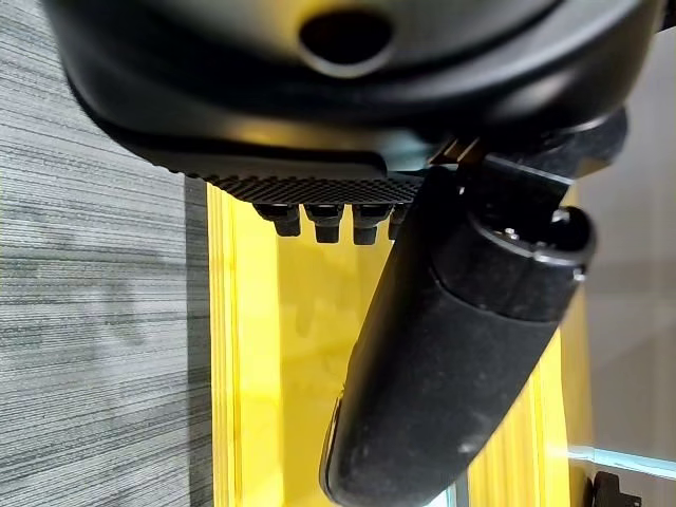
Pick the farther one: point column 278, row 104 or point column 216, row 436.
A) point column 278, row 104
B) point column 216, row 436
B
Which is nearest the camera out of point column 383, row 335 and point column 192, row 457?
A) point column 383, row 335
B) point column 192, row 457
A
Is point column 59, row 292 farther from the camera than point column 429, row 465, or is it the other way around?
A) point column 429, row 465
B) point column 59, row 292
B
How much is the distance from point column 192, row 457 to point column 383, row 335?
A) 1.543 m
B) 0.718 m
C) 7.118 m
D) 3.314 m
B
Point column 554, row 274 is how far from the camera?
A) 0.061 m
B) 0.093 m
A
